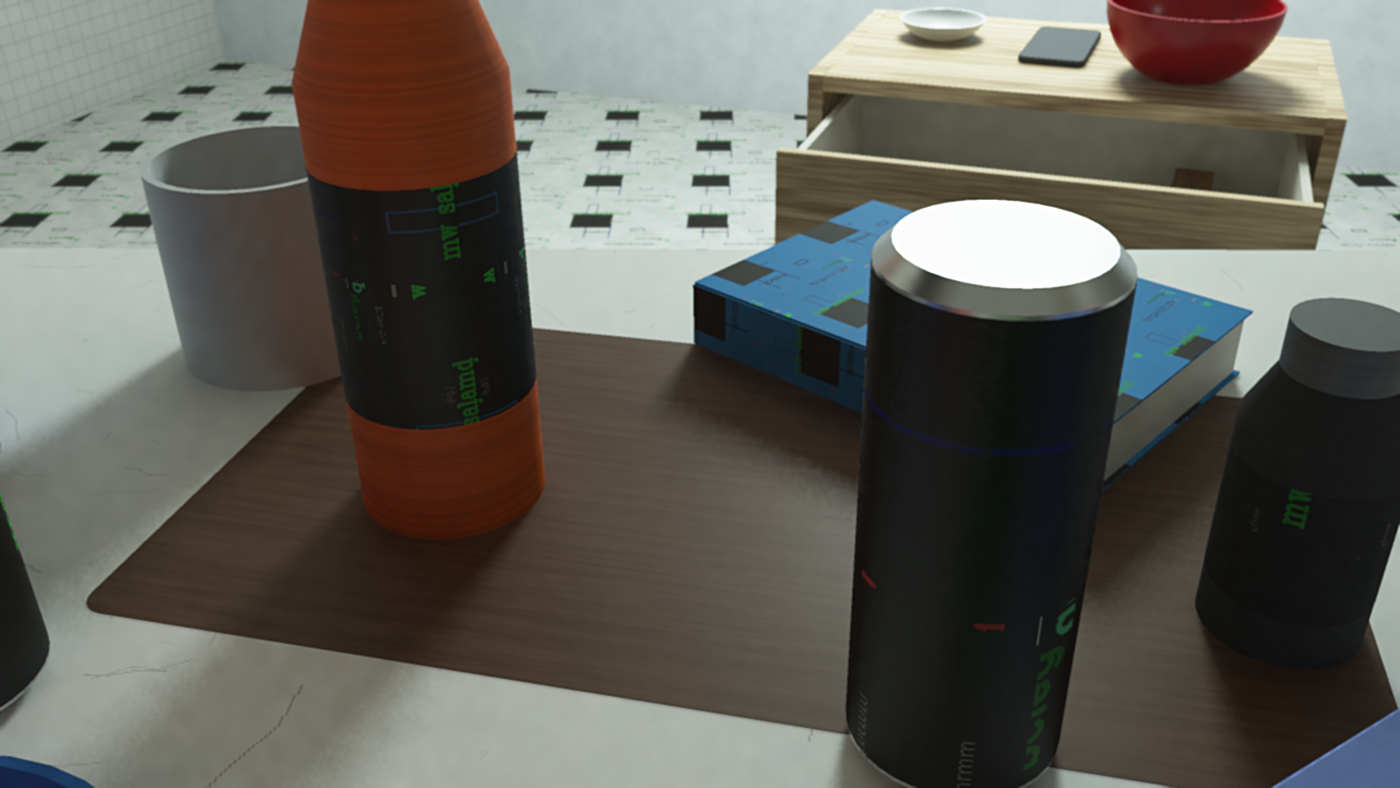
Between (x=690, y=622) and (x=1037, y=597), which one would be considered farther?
(x=690, y=622)

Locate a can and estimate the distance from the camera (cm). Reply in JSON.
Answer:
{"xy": [980, 485], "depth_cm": 25.7}

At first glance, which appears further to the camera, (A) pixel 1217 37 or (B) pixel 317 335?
(A) pixel 1217 37

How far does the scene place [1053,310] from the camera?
0.782ft

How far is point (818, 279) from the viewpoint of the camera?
0.503m

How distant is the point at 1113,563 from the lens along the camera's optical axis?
385 mm

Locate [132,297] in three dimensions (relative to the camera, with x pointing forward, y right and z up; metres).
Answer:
(0.561, -0.249, 0.042)

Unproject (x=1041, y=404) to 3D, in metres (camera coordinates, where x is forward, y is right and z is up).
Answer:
(0.247, 0.066, -0.002)

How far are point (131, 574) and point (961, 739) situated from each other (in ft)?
0.825

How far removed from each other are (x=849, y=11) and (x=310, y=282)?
298.1 centimetres

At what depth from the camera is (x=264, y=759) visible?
320 mm

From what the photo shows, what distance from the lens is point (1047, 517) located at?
10.31 inches

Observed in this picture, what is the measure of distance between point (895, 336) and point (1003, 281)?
24 mm

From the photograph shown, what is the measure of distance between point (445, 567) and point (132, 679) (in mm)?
90

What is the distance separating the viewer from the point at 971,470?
25.6 cm

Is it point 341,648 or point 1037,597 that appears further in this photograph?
point 341,648

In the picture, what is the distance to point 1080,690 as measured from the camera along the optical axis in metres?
0.337

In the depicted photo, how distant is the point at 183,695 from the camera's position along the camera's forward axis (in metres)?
0.340
